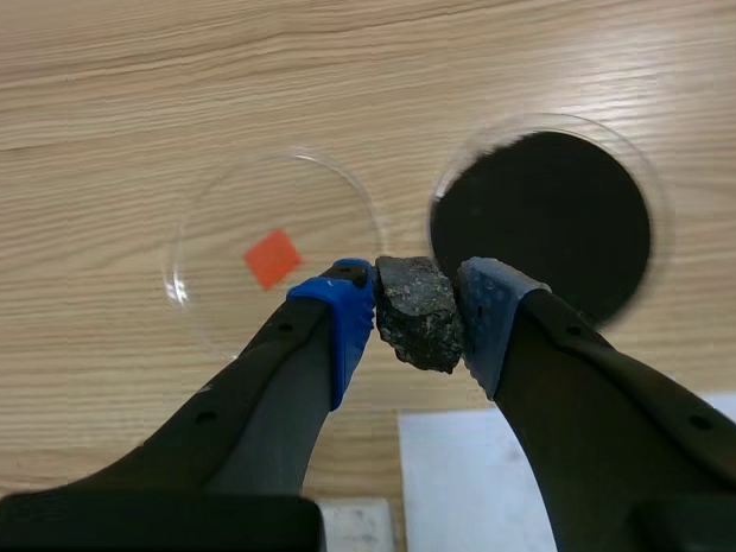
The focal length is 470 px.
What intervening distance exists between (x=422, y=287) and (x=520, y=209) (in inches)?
2.97

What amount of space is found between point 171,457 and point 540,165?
0.176 metres

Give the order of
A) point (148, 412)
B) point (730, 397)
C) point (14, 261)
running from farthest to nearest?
point (14, 261) → point (148, 412) → point (730, 397)

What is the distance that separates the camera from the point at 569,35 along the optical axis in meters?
0.205

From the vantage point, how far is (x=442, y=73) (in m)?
0.211

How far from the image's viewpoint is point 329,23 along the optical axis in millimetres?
225

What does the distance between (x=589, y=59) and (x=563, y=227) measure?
0.258ft

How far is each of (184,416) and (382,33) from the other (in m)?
0.201

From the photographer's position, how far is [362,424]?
185mm

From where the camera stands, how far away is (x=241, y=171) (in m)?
0.216

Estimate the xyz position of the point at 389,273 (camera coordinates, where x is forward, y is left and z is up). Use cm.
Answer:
(14.4, -0.7, 0.1)

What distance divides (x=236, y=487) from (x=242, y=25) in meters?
0.228

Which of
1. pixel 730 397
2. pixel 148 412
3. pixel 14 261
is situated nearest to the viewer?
pixel 730 397

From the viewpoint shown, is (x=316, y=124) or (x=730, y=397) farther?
(x=316, y=124)

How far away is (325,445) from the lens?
185mm

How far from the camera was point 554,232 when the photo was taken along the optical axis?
0.186 meters

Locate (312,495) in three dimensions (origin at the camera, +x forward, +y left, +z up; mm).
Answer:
(181, 22, -86)

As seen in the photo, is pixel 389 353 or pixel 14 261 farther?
pixel 14 261

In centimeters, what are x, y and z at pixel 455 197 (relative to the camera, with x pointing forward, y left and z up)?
(19.6, -3.7, 3.3)

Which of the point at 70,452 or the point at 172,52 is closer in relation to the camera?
the point at 70,452

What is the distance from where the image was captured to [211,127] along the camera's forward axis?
0.223m

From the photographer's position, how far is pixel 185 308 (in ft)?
0.675

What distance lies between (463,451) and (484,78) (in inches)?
6.25
